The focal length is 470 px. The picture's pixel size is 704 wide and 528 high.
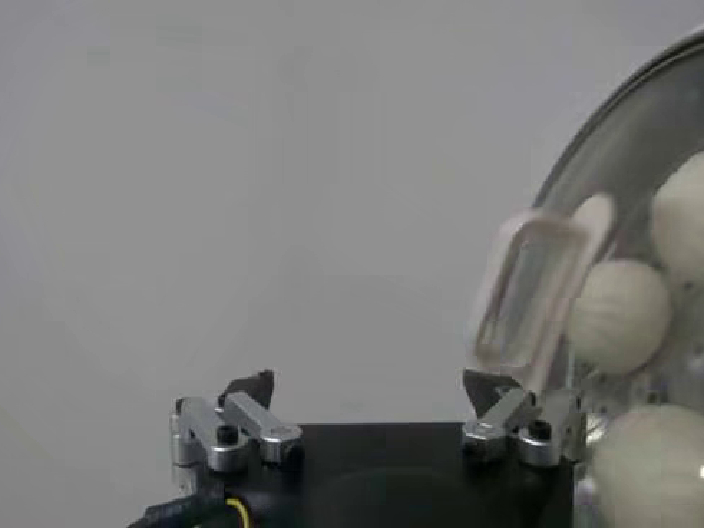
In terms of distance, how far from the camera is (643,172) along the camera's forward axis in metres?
0.316

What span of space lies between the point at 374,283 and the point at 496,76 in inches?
11.24

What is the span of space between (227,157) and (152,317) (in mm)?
223

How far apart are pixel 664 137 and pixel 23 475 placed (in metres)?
0.796

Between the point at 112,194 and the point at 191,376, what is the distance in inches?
9.79

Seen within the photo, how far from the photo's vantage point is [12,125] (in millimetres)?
571

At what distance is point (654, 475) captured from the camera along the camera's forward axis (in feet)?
0.741

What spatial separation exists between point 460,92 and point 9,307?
24.73 inches

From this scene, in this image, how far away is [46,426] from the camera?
60.6cm

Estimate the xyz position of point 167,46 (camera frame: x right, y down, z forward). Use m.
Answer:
(-0.222, -0.260, 0.560)

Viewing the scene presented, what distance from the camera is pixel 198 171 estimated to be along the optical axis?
1.876 ft

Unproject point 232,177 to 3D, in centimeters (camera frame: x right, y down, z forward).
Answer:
(-14.5, -10.5, 57.2)

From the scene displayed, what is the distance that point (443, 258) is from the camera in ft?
1.915

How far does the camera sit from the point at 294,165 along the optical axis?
0.571 m

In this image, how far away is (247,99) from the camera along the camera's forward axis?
0.562 m

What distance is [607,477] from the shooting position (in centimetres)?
24.9

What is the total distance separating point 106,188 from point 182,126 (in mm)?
123

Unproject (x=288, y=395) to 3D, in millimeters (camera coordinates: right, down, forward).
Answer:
(-81, 168, 599)
